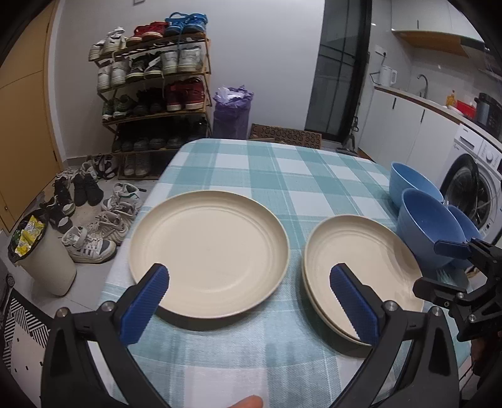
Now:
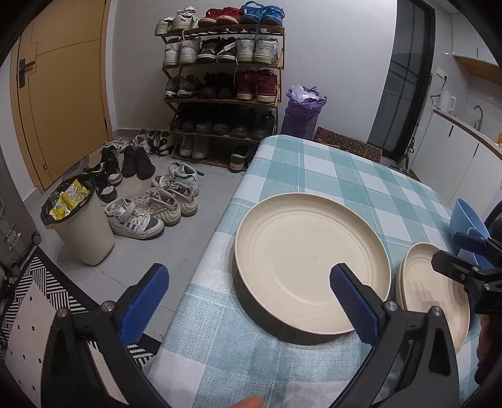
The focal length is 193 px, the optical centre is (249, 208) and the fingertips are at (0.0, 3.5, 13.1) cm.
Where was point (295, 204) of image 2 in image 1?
[191, 202]
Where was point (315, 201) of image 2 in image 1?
[212, 196]
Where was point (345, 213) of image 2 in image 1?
[243, 201]
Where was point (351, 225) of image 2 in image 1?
[251, 212]
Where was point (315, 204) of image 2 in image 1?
[212, 198]
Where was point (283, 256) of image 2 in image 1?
[177, 251]
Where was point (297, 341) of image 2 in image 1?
[190, 329]
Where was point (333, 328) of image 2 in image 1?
[226, 310]
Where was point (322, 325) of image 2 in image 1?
[215, 310]
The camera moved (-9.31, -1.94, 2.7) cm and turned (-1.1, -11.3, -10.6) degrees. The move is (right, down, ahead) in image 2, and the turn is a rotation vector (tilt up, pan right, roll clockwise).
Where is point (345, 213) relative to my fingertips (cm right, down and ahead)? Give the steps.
Same point in image 1: (243, 201)
Lens distortion: too large to triangulate
Estimated depth: about 26.2 cm
Right of the camera: about 14.3 cm
Down from the camera: about 0.7 cm
From the fingertips = (right, down, depth) - fingertips = (14.3, 0.7, 26.2) - (0.0, 3.5, 13.1) = (14.3, -2.8, 13.1) cm
Would closing now pinch that exact spot? no
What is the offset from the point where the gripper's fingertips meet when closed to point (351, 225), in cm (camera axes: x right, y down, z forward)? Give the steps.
Same point in image 1: (251, 212)
Lens distortion: too large to triangulate
Estimated depth: about 25.5 cm
Right of the camera: about 15.0 cm
Down from the camera: about 2.5 cm
From the fingertips = (right, down, depth) - fingertips = (15.0, 2.5, 25.5) - (0.0, 3.5, 13.1) = (15.0, -1.0, 12.4) cm
Would closing now pinch that exact spot? no
